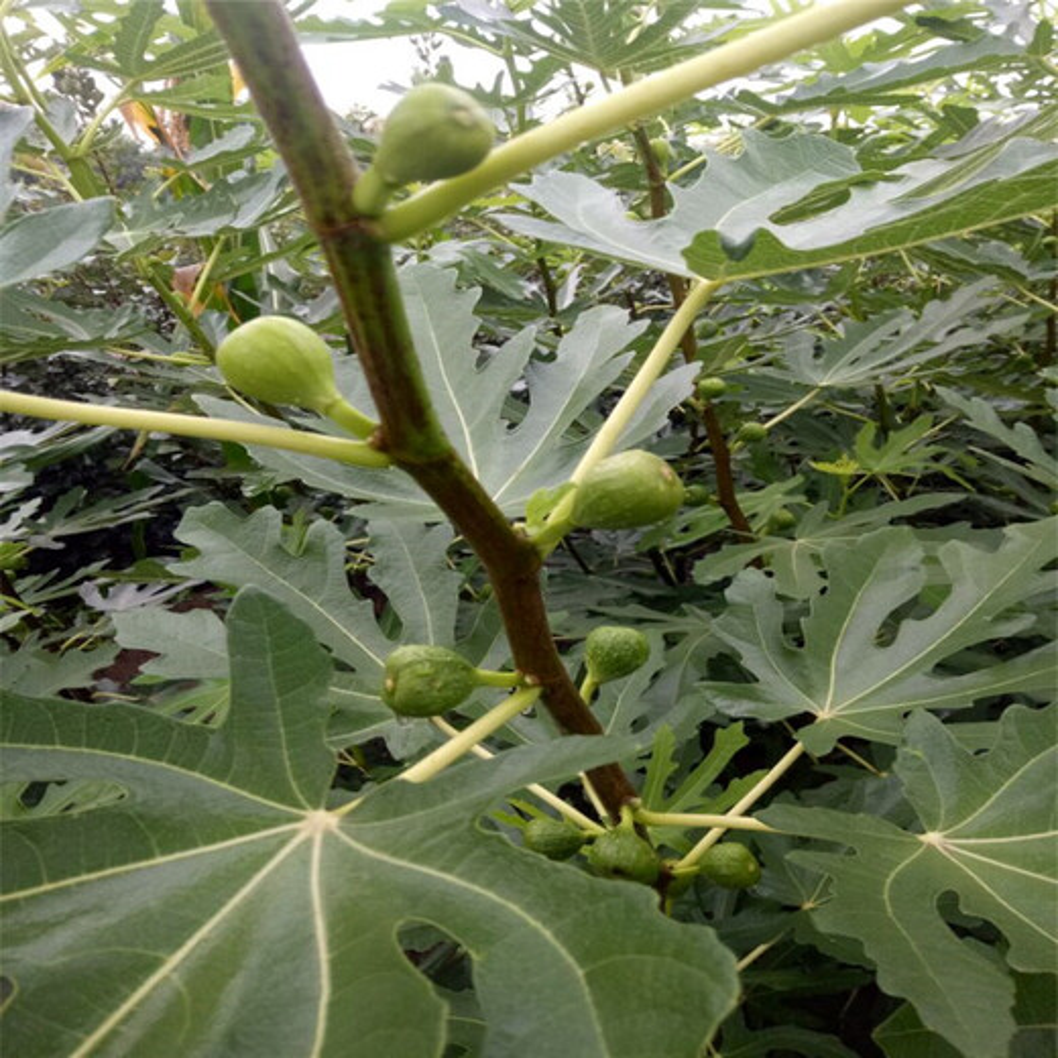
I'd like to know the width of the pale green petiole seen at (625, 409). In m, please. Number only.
0.006
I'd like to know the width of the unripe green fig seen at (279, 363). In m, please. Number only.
0.024
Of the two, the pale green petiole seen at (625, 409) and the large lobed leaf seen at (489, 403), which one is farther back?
large lobed leaf
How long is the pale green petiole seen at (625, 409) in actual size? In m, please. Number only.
0.105
